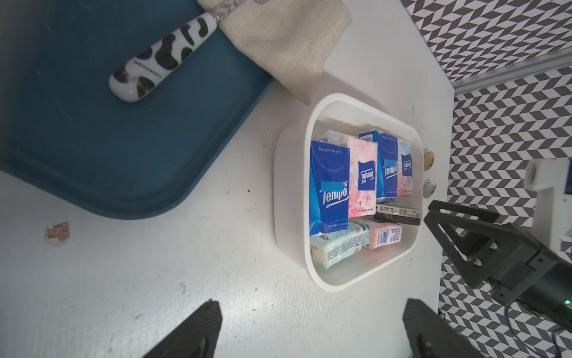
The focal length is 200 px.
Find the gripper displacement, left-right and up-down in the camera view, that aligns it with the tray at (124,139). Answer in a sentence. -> The lateral and vertical move bringing the gripper in line with the tray at (124,139) is 4.4 inches left and 2.2 inches up.
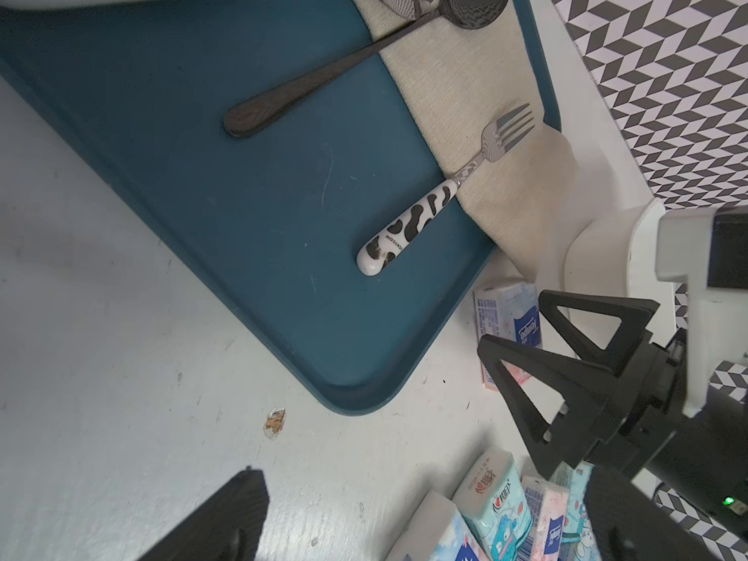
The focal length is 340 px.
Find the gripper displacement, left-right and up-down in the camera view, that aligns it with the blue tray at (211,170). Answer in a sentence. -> The lateral and vertical move bringing the gripper in line with the blue tray at (211,170) is 3.1 inches left and 2.5 inches up.
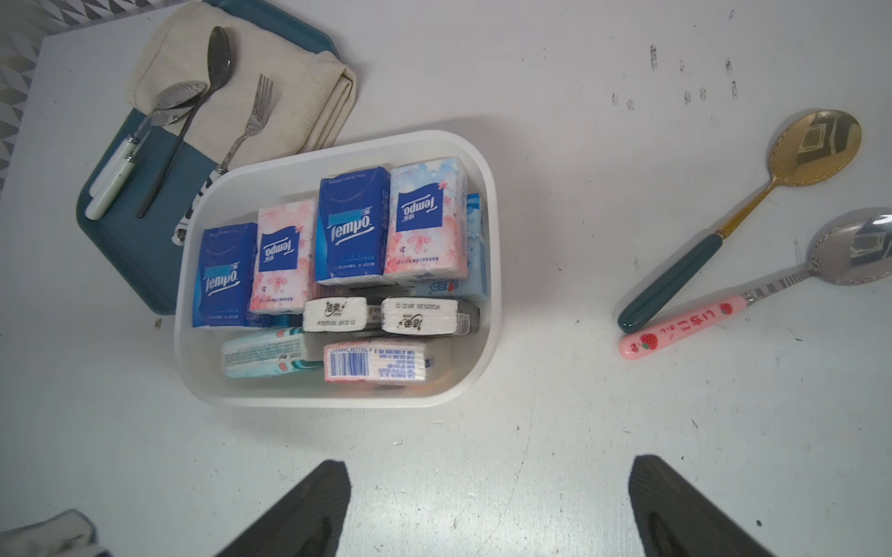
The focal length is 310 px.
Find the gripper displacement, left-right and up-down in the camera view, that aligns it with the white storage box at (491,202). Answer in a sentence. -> The lateral and vertical move bringing the gripper in line with the white storage box at (491,202) is 0.5 inches right and 1.8 inches up.
